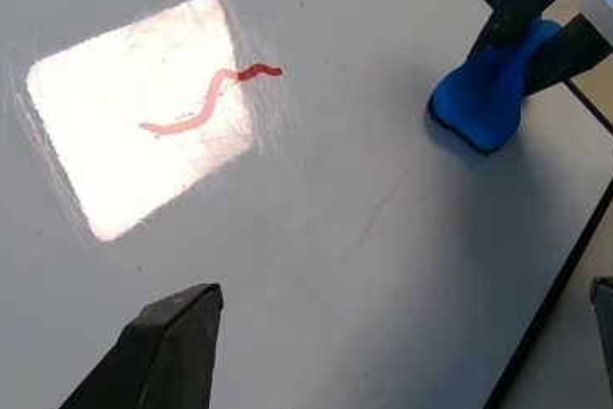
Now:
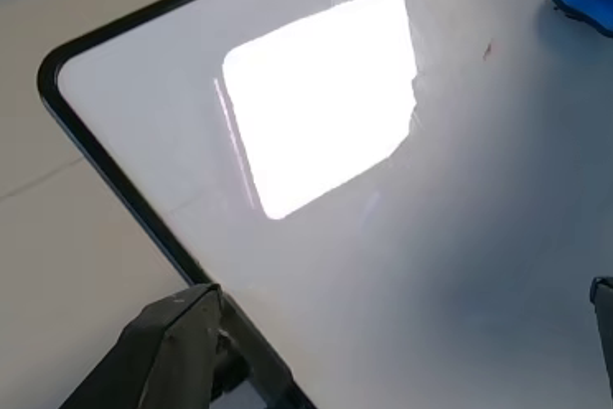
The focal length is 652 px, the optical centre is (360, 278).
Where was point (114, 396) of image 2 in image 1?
on the gripper
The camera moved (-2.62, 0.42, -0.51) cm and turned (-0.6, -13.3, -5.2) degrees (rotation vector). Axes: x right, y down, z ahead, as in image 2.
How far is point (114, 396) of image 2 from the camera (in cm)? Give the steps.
Match in image 1: it moves with the camera, so can't triangulate
Depth by eye ≈ 8.5 cm
